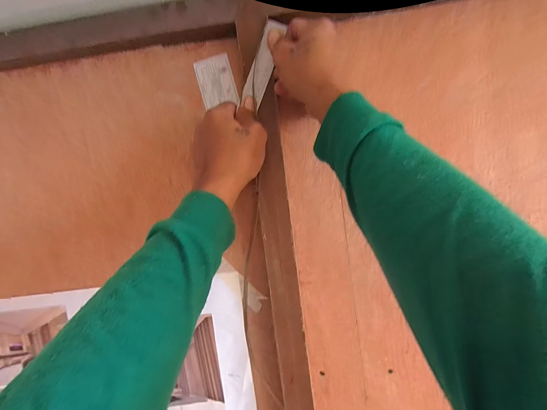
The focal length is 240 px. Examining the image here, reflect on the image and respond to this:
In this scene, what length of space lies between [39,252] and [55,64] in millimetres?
285

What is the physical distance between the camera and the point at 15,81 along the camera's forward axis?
0.360 m

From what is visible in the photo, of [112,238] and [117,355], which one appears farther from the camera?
[112,238]

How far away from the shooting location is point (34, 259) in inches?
15.19

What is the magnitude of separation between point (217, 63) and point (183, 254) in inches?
11.16

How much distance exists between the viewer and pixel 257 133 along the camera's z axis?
280 mm

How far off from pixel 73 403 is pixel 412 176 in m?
0.236

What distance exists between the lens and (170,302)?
17.5cm

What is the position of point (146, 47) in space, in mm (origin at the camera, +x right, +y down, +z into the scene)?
(-178, -221, 340)

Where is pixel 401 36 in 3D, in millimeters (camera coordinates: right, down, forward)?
(172, -226, 326)

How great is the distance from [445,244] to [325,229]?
212 millimetres

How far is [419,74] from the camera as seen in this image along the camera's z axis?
32.9 centimetres

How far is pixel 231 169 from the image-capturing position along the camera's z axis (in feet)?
0.828

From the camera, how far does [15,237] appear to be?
1.252 ft

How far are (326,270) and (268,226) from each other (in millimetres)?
109

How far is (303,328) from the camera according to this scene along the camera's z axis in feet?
1.105

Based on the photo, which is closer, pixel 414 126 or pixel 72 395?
pixel 72 395

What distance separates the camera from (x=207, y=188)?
23.0 centimetres

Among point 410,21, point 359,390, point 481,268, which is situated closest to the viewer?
point 481,268

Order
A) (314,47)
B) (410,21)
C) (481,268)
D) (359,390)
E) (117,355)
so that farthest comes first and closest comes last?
(359,390)
(410,21)
(314,47)
(117,355)
(481,268)

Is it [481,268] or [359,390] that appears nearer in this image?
[481,268]

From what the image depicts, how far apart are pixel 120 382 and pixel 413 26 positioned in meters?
0.473

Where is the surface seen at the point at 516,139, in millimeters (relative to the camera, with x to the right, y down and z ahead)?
(327, -88, 327)
